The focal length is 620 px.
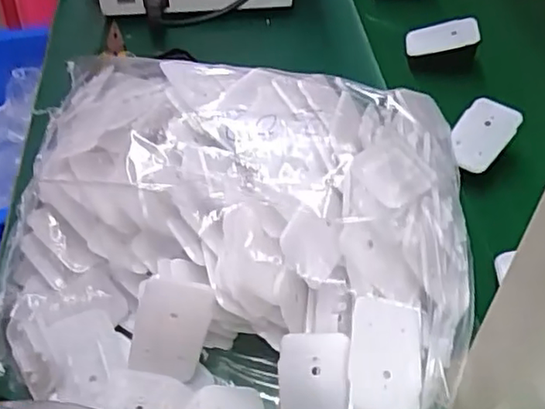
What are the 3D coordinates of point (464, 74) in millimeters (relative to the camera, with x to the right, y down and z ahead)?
(193, -130, 637)

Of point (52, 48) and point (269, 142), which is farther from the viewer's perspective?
point (52, 48)

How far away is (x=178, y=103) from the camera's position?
1.459ft

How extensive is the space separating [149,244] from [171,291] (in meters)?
0.049

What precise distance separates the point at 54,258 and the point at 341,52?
1.349ft

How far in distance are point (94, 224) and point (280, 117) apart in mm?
147

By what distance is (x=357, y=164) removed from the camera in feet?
1.278

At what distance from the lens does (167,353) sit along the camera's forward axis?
0.385 meters

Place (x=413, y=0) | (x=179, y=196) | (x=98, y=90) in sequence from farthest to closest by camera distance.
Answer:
(x=413, y=0) > (x=98, y=90) > (x=179, y=196)

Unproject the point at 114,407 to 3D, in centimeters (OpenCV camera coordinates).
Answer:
(-9.7, 12.5, 37.2)

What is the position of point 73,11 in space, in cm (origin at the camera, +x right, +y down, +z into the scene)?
(-23.4, -22.8, 73.8)

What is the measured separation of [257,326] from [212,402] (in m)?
0.054

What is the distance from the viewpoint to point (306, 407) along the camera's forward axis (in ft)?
1.207

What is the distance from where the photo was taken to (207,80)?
44.7cm

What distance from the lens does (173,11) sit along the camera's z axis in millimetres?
695

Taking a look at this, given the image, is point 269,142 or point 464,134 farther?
point 464,134

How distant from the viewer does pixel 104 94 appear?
0.496m

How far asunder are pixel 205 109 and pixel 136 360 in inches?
6.90

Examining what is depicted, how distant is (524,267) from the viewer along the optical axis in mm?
286

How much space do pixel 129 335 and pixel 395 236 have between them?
0.614ft

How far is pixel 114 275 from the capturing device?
0.411 metres

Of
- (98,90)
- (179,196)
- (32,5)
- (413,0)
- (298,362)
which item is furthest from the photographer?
(32,5)

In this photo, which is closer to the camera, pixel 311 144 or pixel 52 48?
pixel 311 144
